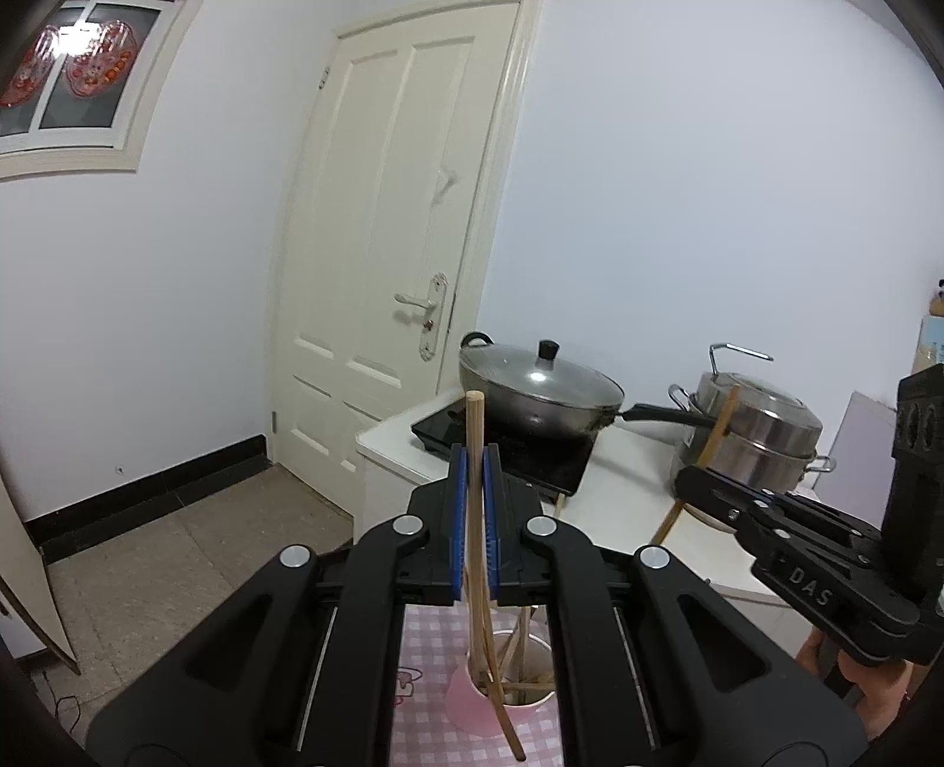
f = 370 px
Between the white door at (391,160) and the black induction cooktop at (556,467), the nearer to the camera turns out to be the black induction cooktop.
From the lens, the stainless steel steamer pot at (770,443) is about 419 mm away.
